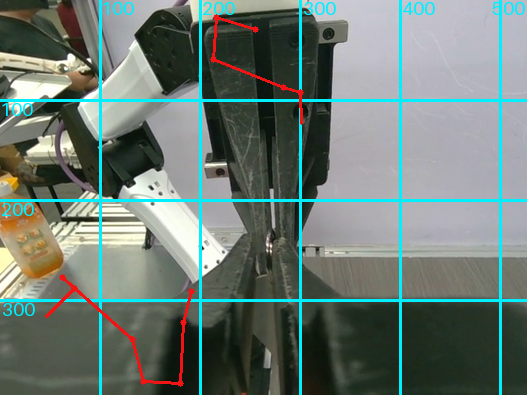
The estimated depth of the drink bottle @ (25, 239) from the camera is 670 mm.
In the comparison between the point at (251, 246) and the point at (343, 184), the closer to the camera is the point at (251, 246).
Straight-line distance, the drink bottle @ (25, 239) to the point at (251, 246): 697 mm.
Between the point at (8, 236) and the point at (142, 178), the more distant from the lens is the point at (8, 236).
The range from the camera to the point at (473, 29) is 554 mm.
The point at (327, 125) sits 202 mm from the camera.
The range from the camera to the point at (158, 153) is 495 mm.
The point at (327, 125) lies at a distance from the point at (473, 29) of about 512 mm.
